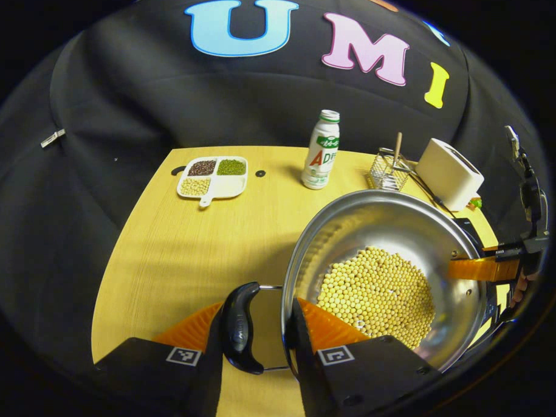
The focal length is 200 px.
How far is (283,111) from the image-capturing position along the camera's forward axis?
22.34 inches

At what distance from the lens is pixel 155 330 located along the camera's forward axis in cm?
18.7

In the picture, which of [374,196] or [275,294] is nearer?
[374,196]

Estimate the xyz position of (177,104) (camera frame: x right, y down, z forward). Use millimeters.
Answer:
(-288, -358, 448)

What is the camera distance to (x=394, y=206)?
8.29 inches

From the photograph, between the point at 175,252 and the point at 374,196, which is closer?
the point at 374,196

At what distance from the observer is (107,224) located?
507 mm

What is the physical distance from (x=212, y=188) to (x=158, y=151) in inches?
13.67

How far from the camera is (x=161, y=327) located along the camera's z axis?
7.63 inches

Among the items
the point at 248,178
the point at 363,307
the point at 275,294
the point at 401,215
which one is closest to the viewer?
the point at 363,307

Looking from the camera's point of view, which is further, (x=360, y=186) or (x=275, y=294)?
(x=360, y=186)

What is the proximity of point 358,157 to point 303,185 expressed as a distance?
0.933 ft

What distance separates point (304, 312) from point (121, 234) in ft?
1.256

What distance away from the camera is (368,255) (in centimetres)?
22.5

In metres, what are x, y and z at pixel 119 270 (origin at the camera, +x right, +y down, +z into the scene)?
(-0.278, 0.124, 0.243)

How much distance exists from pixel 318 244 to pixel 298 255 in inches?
1.89

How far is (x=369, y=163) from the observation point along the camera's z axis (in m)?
0.575

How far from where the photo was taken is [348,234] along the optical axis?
0.216m

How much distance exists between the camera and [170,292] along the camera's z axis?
24.0 centimetres

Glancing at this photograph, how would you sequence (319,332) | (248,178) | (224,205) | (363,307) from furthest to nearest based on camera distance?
(248,178) → (224,205) → (363,307) → (319,332)

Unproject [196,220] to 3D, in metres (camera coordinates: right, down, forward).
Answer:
(-0.156, 0.027, 0.350)

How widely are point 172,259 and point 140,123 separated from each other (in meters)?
0.507

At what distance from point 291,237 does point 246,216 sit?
9.9cm
